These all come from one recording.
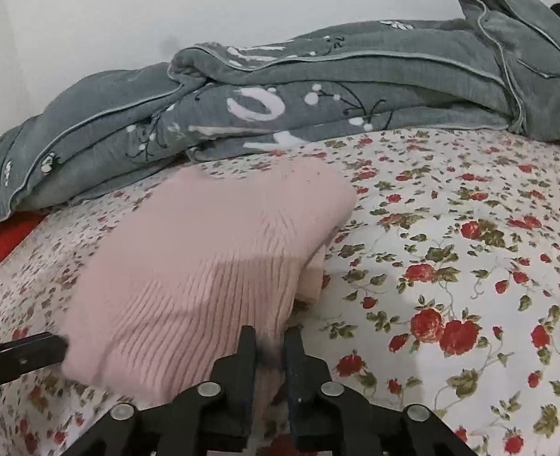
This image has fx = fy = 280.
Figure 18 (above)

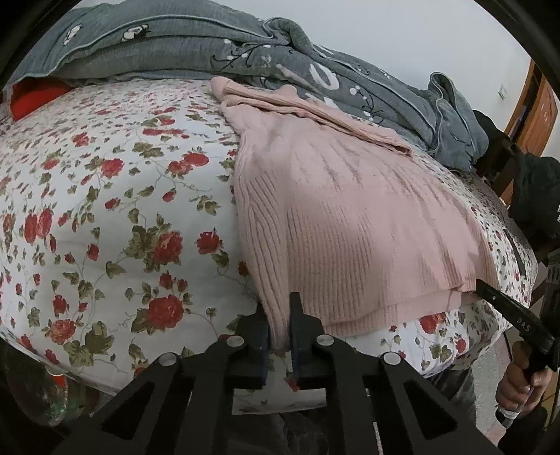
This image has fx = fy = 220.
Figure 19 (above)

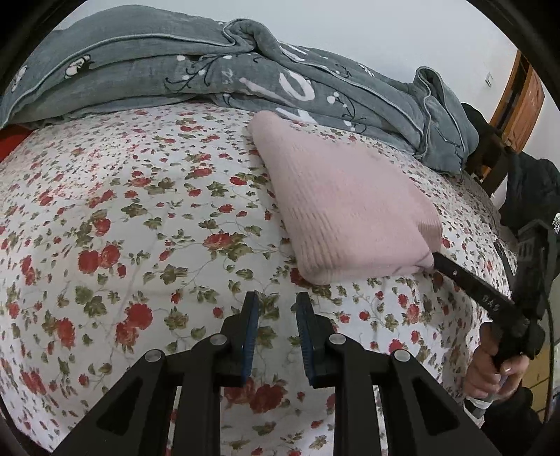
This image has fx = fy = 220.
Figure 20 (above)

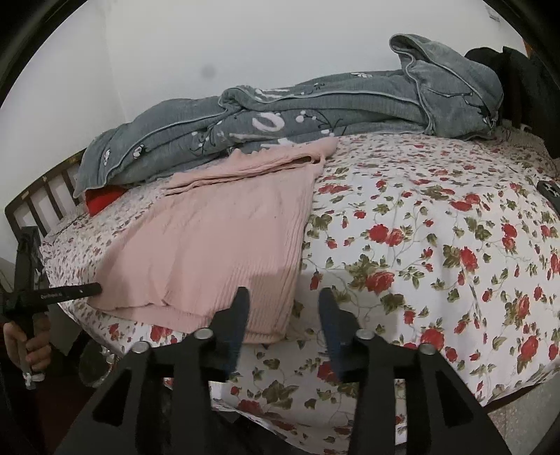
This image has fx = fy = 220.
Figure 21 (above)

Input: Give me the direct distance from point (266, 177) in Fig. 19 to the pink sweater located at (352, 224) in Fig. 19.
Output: 6.6cm.
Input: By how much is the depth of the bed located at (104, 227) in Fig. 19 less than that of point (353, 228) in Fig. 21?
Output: 7.8cm.
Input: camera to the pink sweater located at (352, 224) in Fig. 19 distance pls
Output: 14.5cm.
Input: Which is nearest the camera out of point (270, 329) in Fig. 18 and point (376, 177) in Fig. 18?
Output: Point (270, 329) in Fig. 18.
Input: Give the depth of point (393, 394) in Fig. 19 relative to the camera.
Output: 4.4cm.
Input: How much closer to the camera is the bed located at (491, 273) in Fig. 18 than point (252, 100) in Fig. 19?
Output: 13.3cm.
